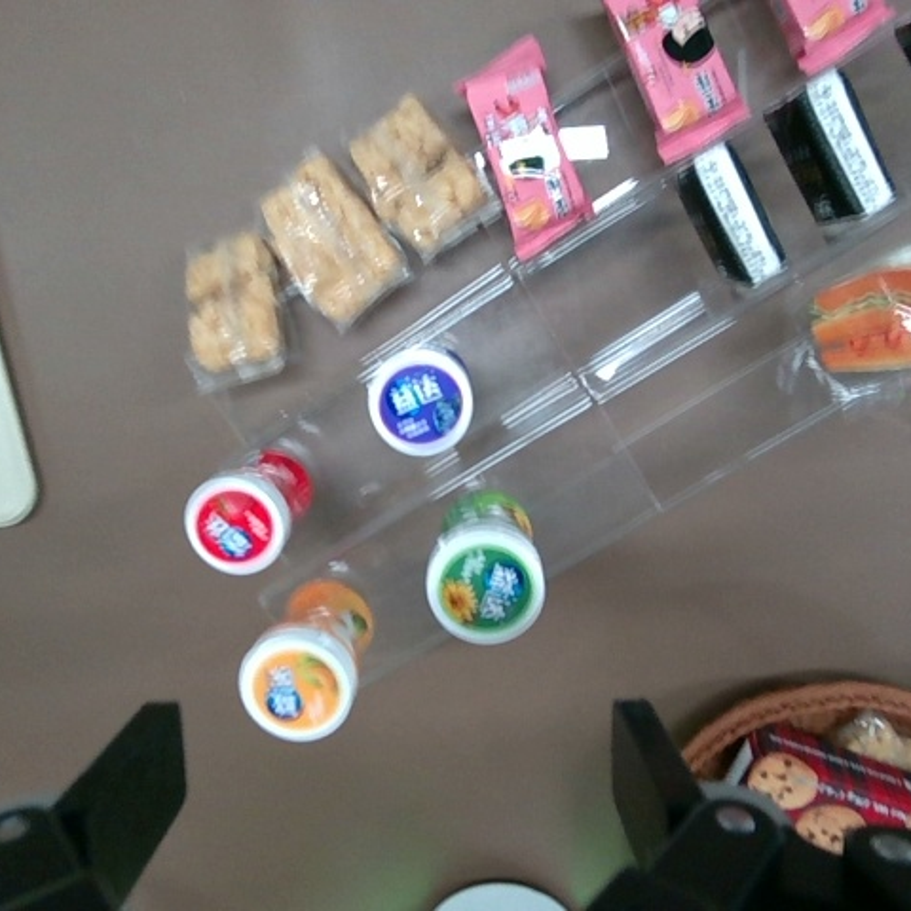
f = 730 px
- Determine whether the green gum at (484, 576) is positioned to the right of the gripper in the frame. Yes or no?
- Yes.
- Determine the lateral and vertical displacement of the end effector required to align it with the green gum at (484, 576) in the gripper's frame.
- Right: 2.5 cm, down: 2.5 cm.
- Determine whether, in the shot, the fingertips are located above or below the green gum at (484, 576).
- Below.
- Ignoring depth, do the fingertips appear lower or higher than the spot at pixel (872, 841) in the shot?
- Higher.
